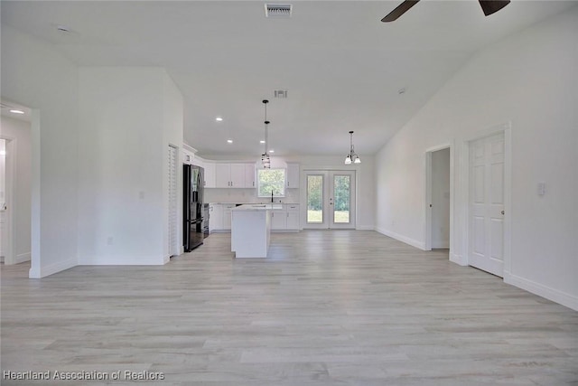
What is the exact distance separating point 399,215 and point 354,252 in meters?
2.20

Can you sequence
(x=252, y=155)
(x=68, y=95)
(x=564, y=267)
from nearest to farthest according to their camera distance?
(x=564, y=267) < (x=68, y=95) < (x=252, y=155)

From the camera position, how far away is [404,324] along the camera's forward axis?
2.37 meters

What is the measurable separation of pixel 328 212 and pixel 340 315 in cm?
662

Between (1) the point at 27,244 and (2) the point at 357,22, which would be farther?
(1) the point at 27,244

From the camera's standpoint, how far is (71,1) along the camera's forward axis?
2.94 metres

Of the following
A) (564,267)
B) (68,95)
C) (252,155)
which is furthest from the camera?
(252,155)

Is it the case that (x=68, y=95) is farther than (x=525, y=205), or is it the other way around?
(x=68, y=95)

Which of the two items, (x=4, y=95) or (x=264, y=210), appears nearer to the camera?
(x=4, y=95)

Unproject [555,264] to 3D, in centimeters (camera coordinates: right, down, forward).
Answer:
(285, 76, 296)

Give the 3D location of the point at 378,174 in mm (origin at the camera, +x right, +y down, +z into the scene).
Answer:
(2751, -581, 8484)

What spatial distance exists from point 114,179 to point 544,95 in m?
5.83

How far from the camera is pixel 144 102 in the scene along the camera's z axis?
438 cm

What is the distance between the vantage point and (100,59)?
161 inches

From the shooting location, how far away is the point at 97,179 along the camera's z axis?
4383 millimetres

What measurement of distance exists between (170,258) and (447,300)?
13.6ft

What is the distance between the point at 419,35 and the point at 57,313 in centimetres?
505

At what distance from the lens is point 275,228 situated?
331 inches

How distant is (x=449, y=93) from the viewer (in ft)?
15.7

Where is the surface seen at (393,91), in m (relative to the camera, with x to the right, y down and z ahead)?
(1.92, -1.86, 5.10)

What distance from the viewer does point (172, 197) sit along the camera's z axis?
16.1ft

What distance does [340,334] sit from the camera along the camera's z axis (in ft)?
7.27

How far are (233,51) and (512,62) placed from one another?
3656mm
